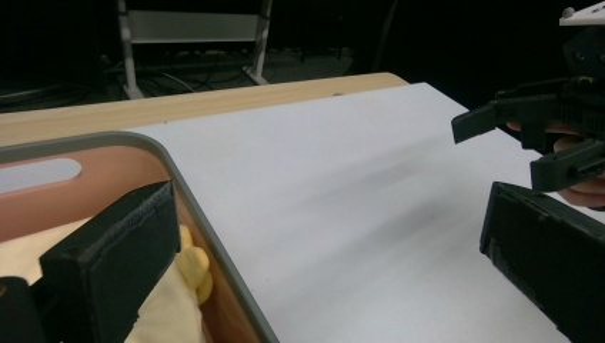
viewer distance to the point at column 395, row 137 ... 20 inches
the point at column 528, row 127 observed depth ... 11 inches
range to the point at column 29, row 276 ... 8 inches
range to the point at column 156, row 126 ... 16 inches
